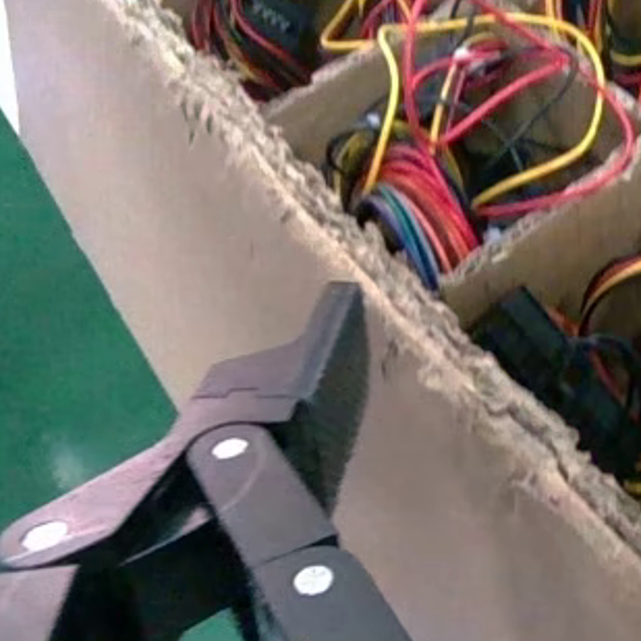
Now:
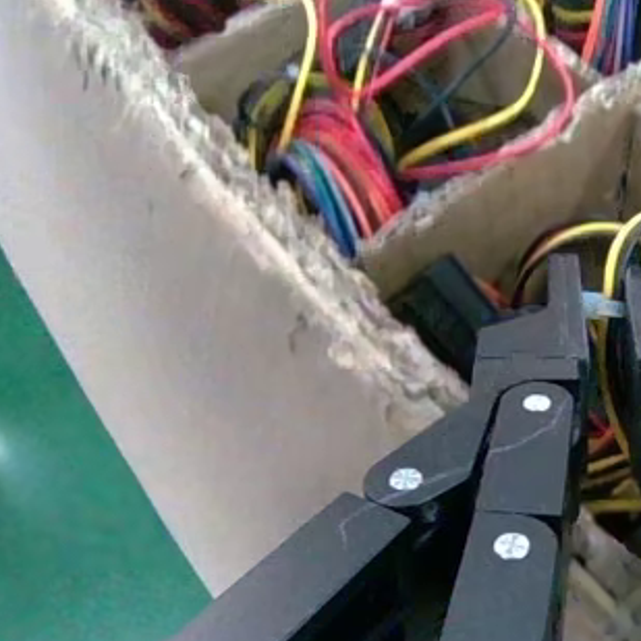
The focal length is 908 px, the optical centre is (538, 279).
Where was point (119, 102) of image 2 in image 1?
[223, 154]
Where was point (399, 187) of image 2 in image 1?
[473, 225]
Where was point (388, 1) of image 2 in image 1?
[460, 54]
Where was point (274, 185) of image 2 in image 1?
[362, 225]
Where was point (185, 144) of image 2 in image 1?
[284, 190]
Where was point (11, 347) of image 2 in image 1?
[88, 374]
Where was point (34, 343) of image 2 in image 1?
[109, 370]
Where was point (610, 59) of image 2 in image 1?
out of view
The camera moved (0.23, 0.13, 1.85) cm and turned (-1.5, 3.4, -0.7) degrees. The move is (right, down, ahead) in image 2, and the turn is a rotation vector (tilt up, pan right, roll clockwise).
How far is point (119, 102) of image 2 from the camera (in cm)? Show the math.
Same point in image 1: (223, 154)
Lens distortion: small
With the camera's turn undone = (223, 154) rotated by (1.5, -3.4, 0.7) degrees = (162, 122)
Shift in x = 162 - 119 = 43 px
Pixels from centre = 162 - 538 = -376 px
Depth = (focal length * move right - pixels from centre * move ahead) / shift = (908 * 0.23 - (-376) * 1.85) / 43 = (208.84 - (-695.6)) / 43 = 904.44 / 43 = 21.0 cm
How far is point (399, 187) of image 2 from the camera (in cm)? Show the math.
Same point in image 1: (473, 225)
Lens distortion: small
With the camera's turn undone = (473, 225) rotated by (1.5, -3.4, 0.7) degrees = (419, 200)
Shift in x = 419 - 399 = 20 px
Pixels from centre = 419 - 538 = -119 px
Depth = (focal length * move right - pixels from centre * move ahead) / shift = (908 * 0.23 - (-119) * 1.85) / 20 = (208.84 - (-220.15)) / 20 = 428.99 / 20 = 21.4 cm
